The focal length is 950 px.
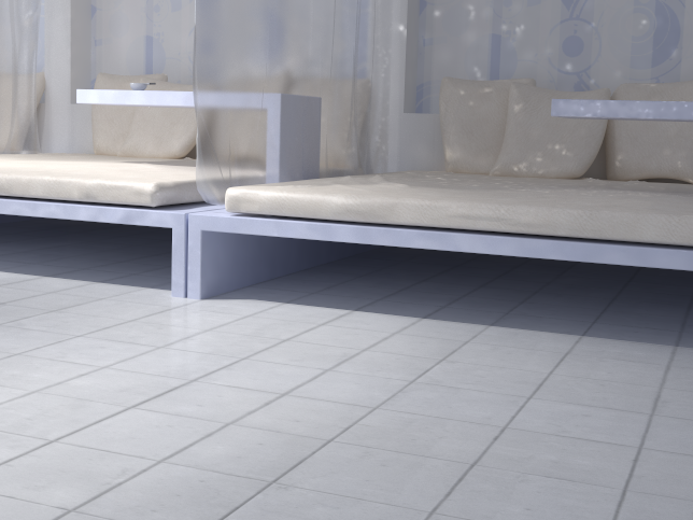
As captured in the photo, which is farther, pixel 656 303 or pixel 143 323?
pixel 656 303

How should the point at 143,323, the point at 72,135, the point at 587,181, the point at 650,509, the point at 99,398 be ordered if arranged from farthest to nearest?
the point at 72,135 → the point at 587,181 → the point at 143,323 → the point at 99,398 → the point at 650,509

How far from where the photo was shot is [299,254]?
4073mm

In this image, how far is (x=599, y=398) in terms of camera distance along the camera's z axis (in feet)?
7.41

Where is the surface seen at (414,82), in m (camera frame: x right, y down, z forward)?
(0.38, -0.98, 5.24)

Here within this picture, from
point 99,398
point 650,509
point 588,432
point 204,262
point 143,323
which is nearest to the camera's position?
point 650,509

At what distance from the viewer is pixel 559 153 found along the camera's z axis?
14.9 ft

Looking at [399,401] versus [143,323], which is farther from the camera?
[143,323]

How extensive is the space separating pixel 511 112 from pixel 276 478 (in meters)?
3.34

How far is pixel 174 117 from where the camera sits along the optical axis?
543 cm

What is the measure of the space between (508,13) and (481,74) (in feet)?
1.15

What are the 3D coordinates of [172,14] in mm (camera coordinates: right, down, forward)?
(-1064, -1503, 5821)

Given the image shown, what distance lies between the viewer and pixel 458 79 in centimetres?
497

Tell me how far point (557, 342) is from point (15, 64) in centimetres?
396

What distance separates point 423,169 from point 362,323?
7.23 feet

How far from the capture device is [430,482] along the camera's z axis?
5.57 feet

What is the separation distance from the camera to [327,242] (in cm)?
433

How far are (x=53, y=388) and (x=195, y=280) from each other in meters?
1.17

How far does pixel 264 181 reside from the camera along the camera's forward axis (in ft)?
12.7

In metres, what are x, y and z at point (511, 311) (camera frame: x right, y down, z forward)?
(0.57, 0.18, 3.31)

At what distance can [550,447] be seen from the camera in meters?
1.90

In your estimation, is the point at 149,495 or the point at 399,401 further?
the point at 399,401

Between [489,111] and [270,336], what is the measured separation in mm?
2442
